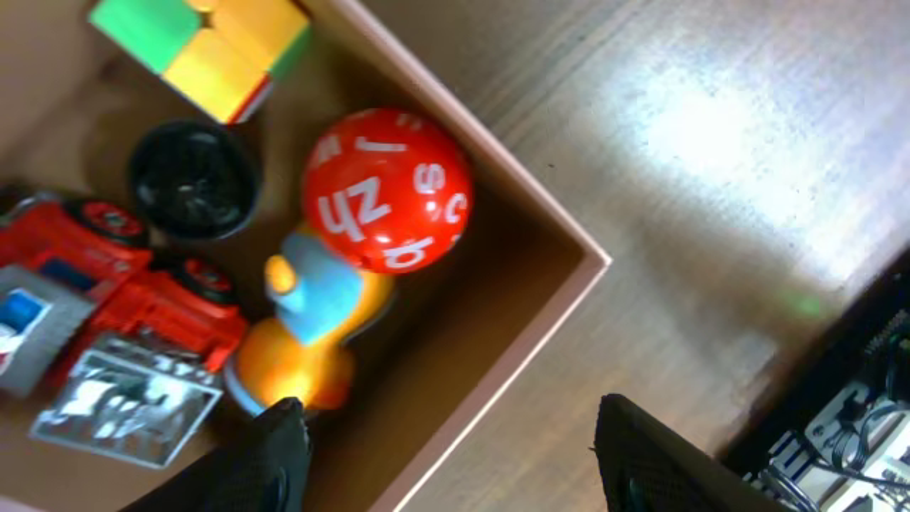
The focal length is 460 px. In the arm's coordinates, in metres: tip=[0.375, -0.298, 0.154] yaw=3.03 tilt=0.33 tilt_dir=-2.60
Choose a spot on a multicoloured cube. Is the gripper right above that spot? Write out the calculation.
Multicoloured cube: pixel (219, 44)
Going straight down, the gripper lands at: (386, 269)
Error right in the image ~ -0.056 m
Error up in the image ~ 0.087 m
Image right, in the arm's axes = (cos(yaw), sin(yaw)) = (cos(3.03), sin(3.03)) = (-0.994, 0.111)
Image up, in the arm's axes = (-sin(yaw), cos(yaw)) = (-0.111, -0.994)
Move = error right * image right + error up * image up = -0.056 * (-0.994, 0.111) + 0.087 * (-0.111, -0.994) = (0.046, -0.093) m
New position = tip + move = (0.375, -0.298) + (0.046, -0.093) = (0.421, -0.391) m
Length of the move = sqrt(0.046**2 + (-0.093)**2) = 0.104 m
Lined up (within 0.02 m)? 0.104 >= 0.02, so no
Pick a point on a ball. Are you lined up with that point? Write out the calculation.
Ball: pixel (387, 177)
Going straight down, the gripper lands at: (386, 269)
Error right in the image ~ -0.003 m
Error up in the image ~ 0.044 m
Image right, in the arm's axes = (cos(yaw), sin(yaw)) = (cos(3.03), sin(3.03)) = (-0.994, 0.111)
Image up, in the arm's axes = (-sin(yaw), cos(yaw)) = (-0.111, -0.994)
Move = error right * image right + error up * image up = -0.003 * (-0.994, 0.111) + 0.044 * (-0.111, -0.994) = (-0.002, -0.044) m
New position = tip + move = (0.375, -0.298) + (-0.002, -0.044) = (0.373, -0.342) m
Length of the move = sqrt((-0.002)**2 + (-0.044)**2) = 0.044 m
Lined up (within 0.02 m)? 0.044 >= 0.02, so no
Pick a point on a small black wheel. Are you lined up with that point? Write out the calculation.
Small black wheel: pixel (100, 215)
Going straight down, the gripper lands at: (386, 269)
Error right in the image ~ -0.114 m
Error up in the image ~ 0.024 m
Image right, in the arm's axes = (cos(yaw), sin(yaw)) = (cos(3.03), sin(3.03)) = (-0.994, 0.111)
Image up, in the arm's axes = (-sin(yaw), cos(yaw)) = (-0.111, -0.994)
Move = error right * image right + error up * image up = -0.114 * (-0.994, 0.111) + 0.024 * (-0.111, -0.994) = (0.111, -0.037) m
New position = tip + move = (0.375, -0.298) + (0.111, -0.037) = (0.486, -0.335) m
Length of the move = sqrt(0.111**2 + (-0.037)**2) = 0.117 m
Lined up (within 0.02 m)? 0.117 >= 0.02, so no
